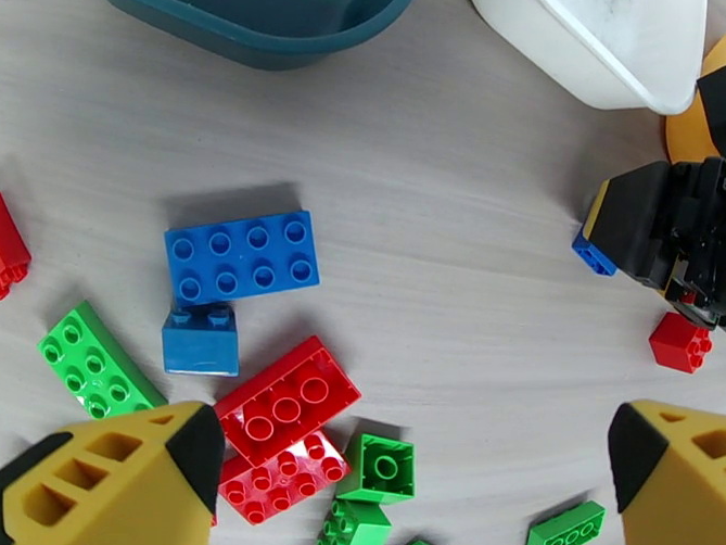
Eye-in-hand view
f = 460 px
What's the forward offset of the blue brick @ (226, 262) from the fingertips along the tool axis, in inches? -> 3.6 inches
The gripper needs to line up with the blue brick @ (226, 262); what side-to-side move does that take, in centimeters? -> 7.2 centimeters to the left
